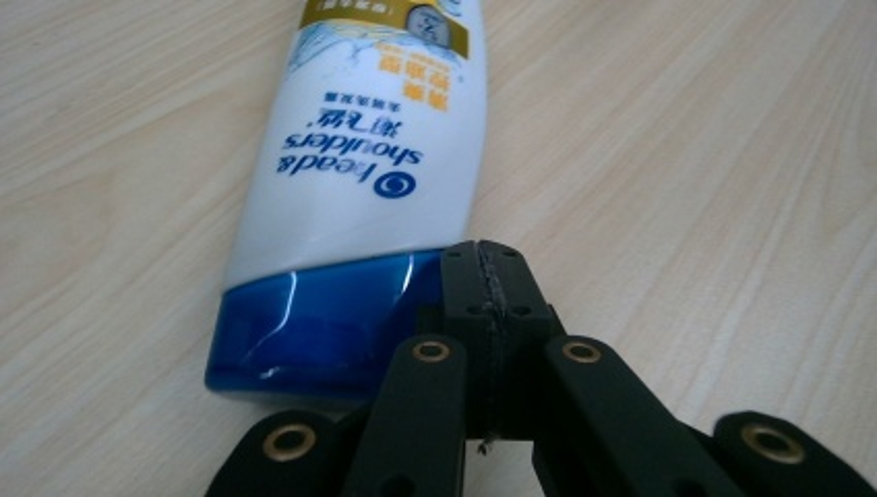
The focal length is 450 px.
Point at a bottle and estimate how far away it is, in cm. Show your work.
Pixel: (367, 172)
Opposite edges: (255, 172), (463, 226)
Size in the image = sqrt((463 - 255)**2 + (226 - 172)**2) = 215 px
Physical size ~ 5.9 cm
Distance = focal length * physical size / size in the image = 450 * 5.9 / 215 = 12.3 cm
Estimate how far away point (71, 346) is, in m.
0.116
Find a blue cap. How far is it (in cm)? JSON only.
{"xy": [315, 326], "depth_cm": 10.5}
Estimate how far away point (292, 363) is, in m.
0.102
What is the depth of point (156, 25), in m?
0.166
